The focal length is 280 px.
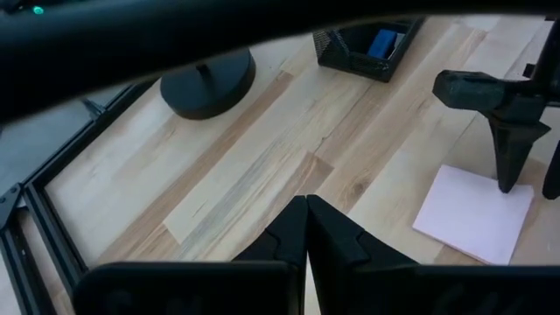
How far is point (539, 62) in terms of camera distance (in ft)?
0.678

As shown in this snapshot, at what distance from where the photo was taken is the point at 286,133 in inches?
14.44

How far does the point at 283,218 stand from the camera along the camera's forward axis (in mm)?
84

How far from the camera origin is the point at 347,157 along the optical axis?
1.077ft

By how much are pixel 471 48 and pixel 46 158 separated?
0.639m

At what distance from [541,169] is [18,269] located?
61.1cm

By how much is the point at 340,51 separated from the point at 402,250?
0.817 feet

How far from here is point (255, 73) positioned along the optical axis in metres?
0.430

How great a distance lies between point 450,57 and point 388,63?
79 millimetres

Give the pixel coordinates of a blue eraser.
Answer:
[381, 41]

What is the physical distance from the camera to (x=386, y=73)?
35.2 centimetres

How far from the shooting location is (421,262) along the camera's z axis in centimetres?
25.9

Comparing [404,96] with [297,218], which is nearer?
[297,218]

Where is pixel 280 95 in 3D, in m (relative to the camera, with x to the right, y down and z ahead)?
(-0.002, -0.091, 0.399)

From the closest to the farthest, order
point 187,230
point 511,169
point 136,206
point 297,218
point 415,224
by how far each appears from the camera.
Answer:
1. point 297,218
2. point 511,169
3. point 415,224
4. point 187,230
5. point 136,206

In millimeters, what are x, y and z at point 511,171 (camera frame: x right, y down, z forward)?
(194, 9, 236)

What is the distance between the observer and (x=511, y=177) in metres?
0.240

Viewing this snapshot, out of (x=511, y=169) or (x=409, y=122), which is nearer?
(x=511, y=169)
